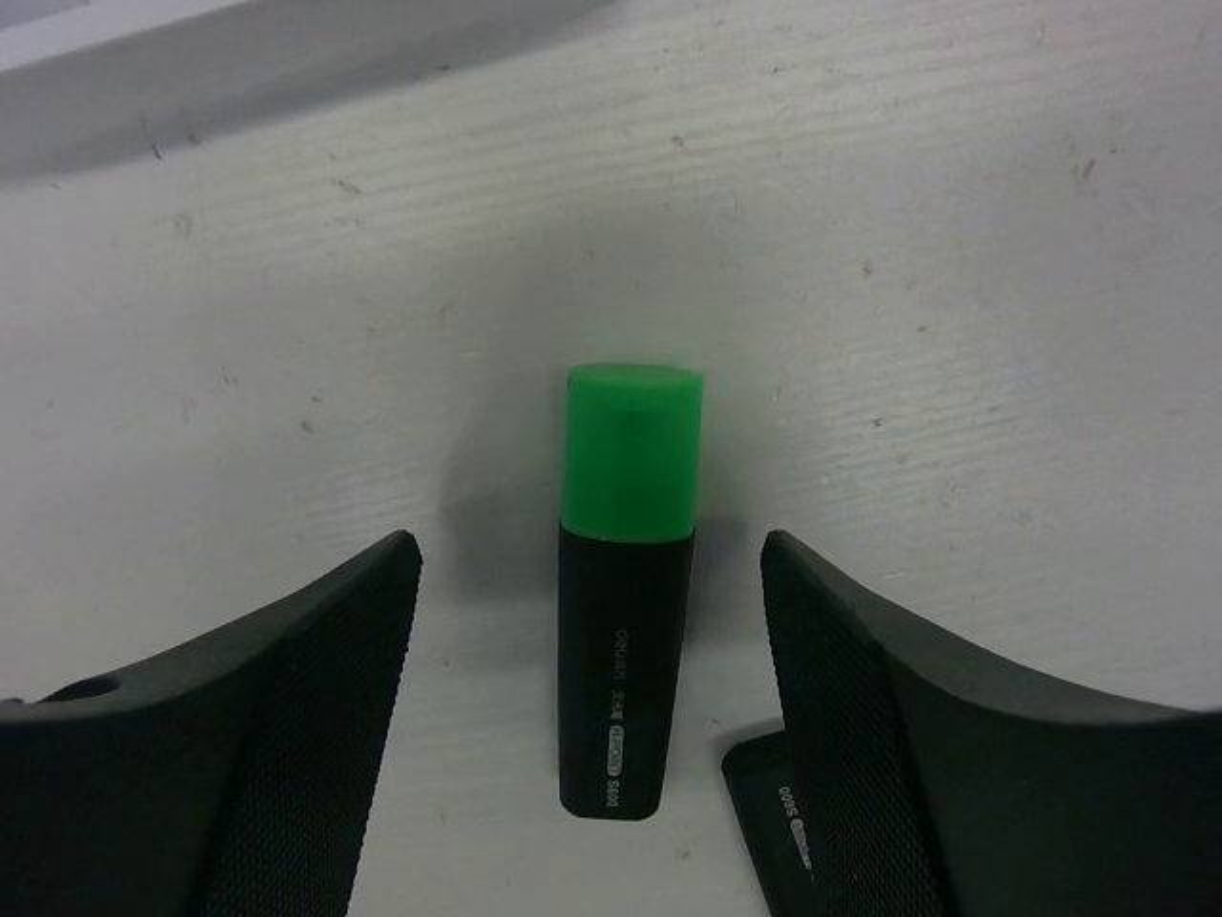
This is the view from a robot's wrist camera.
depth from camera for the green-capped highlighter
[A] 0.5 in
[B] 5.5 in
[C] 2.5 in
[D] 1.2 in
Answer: B
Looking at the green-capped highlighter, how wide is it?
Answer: 1.0 in
